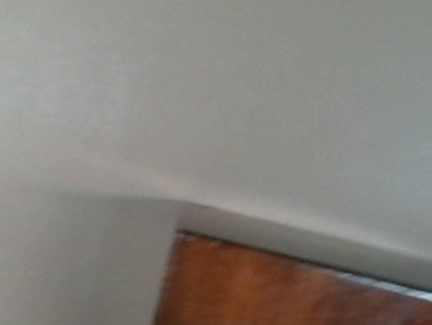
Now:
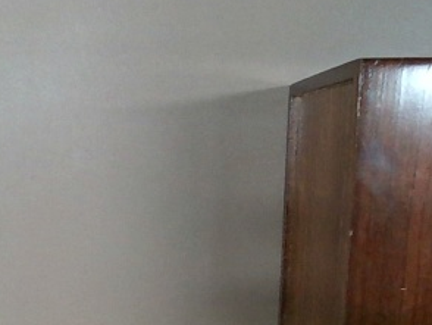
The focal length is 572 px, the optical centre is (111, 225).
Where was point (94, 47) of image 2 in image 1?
[4, 120]
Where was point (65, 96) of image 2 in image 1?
out of view
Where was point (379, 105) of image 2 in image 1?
[186, 279]
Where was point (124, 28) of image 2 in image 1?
[35, 108]
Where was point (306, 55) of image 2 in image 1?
[203, 175]
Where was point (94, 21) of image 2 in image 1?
[9, 95]
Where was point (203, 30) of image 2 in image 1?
[110, 128]
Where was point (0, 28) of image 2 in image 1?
out of view
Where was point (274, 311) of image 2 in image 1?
out of view
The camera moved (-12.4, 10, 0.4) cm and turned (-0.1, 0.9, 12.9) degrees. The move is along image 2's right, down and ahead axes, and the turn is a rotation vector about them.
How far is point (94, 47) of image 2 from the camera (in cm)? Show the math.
Match in image 1: (4, 120)
Lens distortion: small
Without the rotation = (4, 120) rotated by (0.1, -0.9, -12.9) degrees = (-26, 146)
Disparity in x = -26 - 94 = -120 px
Pixels from centre = -26 - 111 = -137 px
Depth = (focal length · move right - pixels from centre · move ahead) / disparity = (572 · (-12.4) - (-137) · 0.4) / (-120) = (-7092.8 - (-54.8)) / (-120) = -7038 / (-120) = 58.6 cm
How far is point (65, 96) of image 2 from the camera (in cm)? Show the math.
Match in image 1: out of view, so can't triangulate
Depth by eye ≈ 59.1 cm
